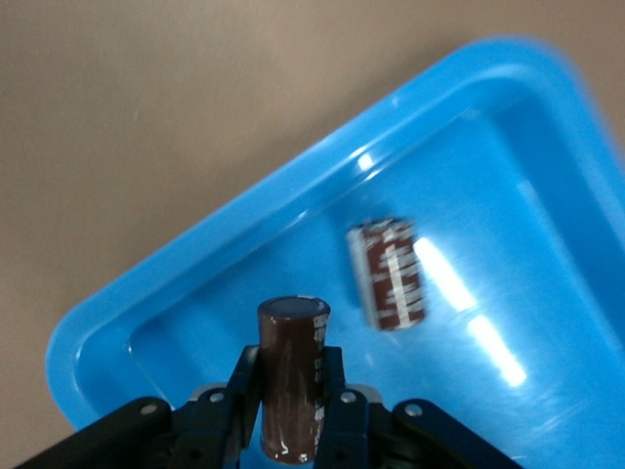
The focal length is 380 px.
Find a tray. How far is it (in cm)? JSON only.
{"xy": [491, 151], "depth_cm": 18.1}
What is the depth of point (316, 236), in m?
0.186
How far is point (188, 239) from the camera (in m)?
0.157
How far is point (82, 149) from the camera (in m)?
0.185
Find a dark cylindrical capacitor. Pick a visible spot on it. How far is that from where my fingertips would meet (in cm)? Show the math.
Where the fingertips would meet: at (291, 381), depth: about 16.4 cm
Dark cylindrical capacitor: at (385, 261), depth: about 15.9 cm
Forward = object depth - fingertip depth = 15.9 - 16.4 = -0.5 cm
Right of the fingertips: about 3.9 cm
Down from the fingertips: about -5.3 cm
Straight-line distance = sqrt(forward^2 + right^2 + down^2) = sqrt((-0.5)^2 + 3.9^2 + (-5.3)^2) = 6.6 cm
